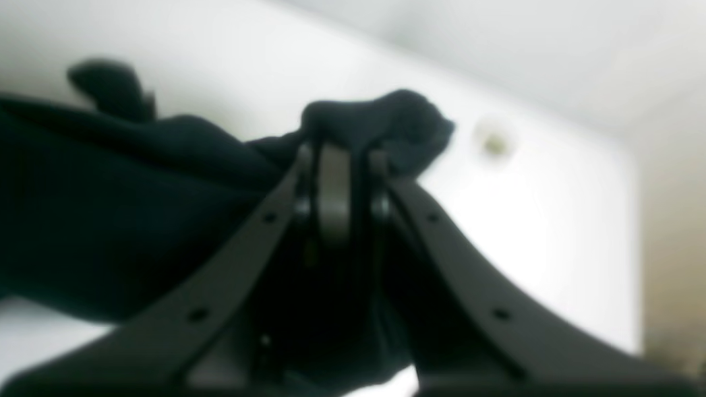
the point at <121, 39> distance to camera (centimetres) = 43.5
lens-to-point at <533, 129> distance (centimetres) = 54.7
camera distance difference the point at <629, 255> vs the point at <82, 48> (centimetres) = 11.7
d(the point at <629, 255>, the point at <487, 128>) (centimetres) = 27.6
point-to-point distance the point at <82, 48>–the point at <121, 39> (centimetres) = 4.2
